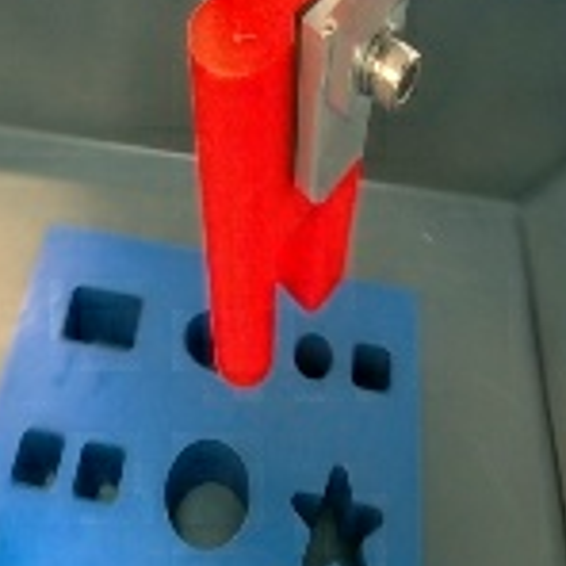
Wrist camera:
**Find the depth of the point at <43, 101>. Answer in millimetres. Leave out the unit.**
444

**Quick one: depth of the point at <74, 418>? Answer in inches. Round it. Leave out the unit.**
12

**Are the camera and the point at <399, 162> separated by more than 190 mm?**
yes

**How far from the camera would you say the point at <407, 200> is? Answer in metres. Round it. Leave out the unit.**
0.46

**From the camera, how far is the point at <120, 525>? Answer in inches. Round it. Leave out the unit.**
12

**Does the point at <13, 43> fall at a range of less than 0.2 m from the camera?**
no

